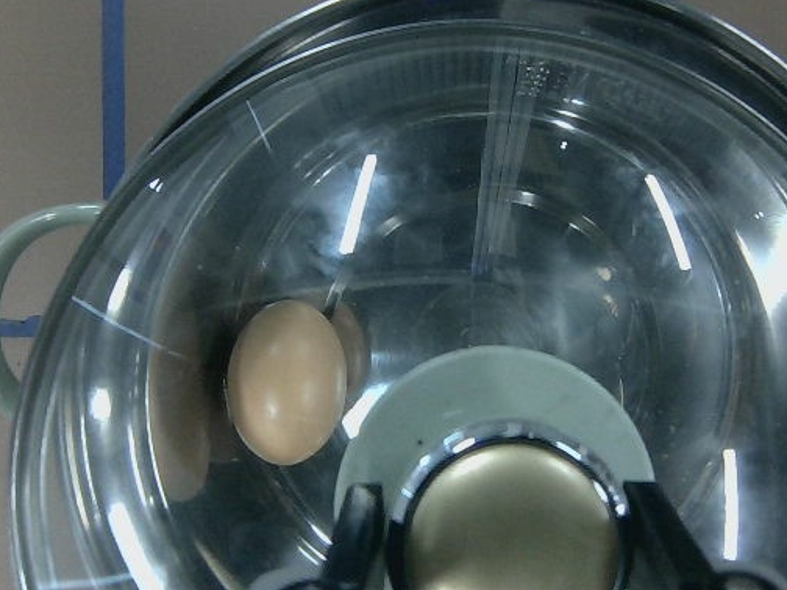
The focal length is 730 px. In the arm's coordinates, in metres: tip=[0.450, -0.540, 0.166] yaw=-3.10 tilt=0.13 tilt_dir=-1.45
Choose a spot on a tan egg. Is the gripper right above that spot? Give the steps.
Tan egg: at (289, 361)
Spot straight below the gripper: (500, 522)
Error right in the picture: about -0.067 m
Error up in the picture: about 0.026 m
Picture right, in the arm's axes = (cos(yaw), sin(yaw)) = (cos(-3.10), sin(-3.10)) = (-0.999, -0.042)
Picture up, in the arm's axes = (-sin(yaw), cos(yaw)) = (0.042, -0.999)
Move = error right * picture right + error up * picture up = -0.067 * (-0.999, -0.042) + 0.026 * (0.042, -0.999) = (0.068, -0.023) m
Target = tip + move = (0.450, -0.540) + (0.068, -0.023) = (0.518, -0.563) m
Length of the move = sqrt(0.068^2 + (-0.023)^2) = 0.072 m
Lined up (within 0.02 m)? 0.072 >= 0.02, so no
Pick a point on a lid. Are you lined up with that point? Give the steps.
Lid: at (486, 103)
Spot straight below the gripper: (500, 522)
Error right in the picture: about 0.003 m
Error up in the picture: about 0.111 m
Picture right, in the arm's axes = (cos(yaw), sin(yaw)) = (cos(-3.10), sin(-3.10)) = (-0.999, -0.042)
Picture up, in the arm's axes = (-sin(yaw), cos(yaw)) = (0.042, -0.999)
Move = error right * picture right + error up * picture up = 0.003 * (-0.999, -0.042) + 0.111 * (0.042, -0.999) = (0.002, -0.111) m
Target = tip + move = (0.450, -0.540) + (0.002, -0.111) = (0.452, -0.651) m
Length of the move = sqrt(0.002^2 + (-0.111)^2) = 0.111 m
Lined up (within 0.02 m)? 0.111 >= 0.02, so no
